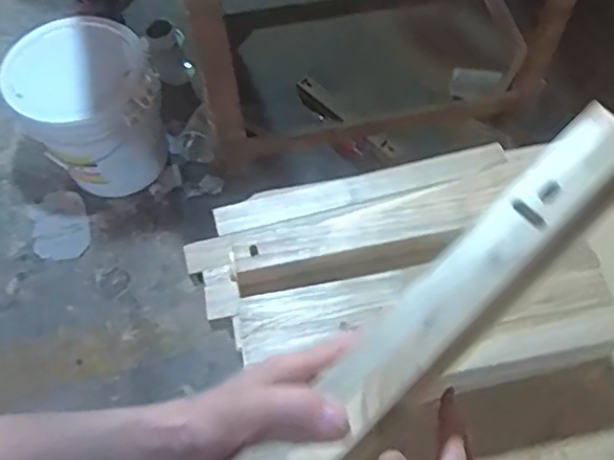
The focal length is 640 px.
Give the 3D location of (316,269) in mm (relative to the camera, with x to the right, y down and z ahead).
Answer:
(15, 48, 815)

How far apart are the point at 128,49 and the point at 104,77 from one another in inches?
3.49

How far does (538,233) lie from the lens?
0.461 meters

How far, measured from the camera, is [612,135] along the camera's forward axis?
482 mm

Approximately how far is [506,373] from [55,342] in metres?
1.265

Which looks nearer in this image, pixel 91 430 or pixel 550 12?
pixel 91 430

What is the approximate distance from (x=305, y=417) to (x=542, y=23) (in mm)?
1340

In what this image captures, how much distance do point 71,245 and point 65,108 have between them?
1.338ft

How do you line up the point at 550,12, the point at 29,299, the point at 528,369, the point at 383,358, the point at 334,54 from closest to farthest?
the point at 383,358 < the point at 528,369 < the point at 550,12 < the point at 29,299 < the point at 334,54

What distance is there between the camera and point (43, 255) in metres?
1.758

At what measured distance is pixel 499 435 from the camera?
2.679 feet

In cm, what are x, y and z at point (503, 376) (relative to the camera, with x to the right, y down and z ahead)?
(23.8, 17.5, 75.9)

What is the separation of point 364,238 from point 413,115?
1039 mm

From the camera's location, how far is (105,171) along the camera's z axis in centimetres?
181.2

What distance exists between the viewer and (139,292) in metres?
1.679

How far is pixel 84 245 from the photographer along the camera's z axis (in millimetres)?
1763

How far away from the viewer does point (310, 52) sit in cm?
205.3

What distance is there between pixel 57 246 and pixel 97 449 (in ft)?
4.652

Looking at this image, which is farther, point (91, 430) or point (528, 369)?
point (528, 369)

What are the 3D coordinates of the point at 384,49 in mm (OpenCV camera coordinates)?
(253, -579, 2003)

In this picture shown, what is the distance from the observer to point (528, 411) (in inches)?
32.54

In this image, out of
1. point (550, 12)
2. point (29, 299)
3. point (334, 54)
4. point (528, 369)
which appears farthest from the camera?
point (334, 54)

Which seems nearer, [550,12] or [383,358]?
[383,358]
